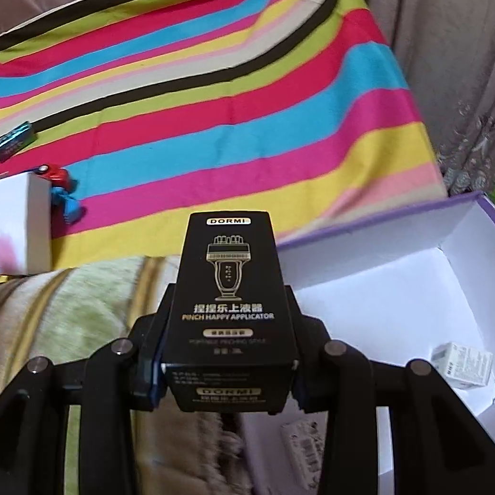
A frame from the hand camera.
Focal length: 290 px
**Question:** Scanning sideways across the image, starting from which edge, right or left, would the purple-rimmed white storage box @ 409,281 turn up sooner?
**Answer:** right

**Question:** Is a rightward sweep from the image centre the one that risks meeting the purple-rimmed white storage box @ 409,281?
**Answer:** yes

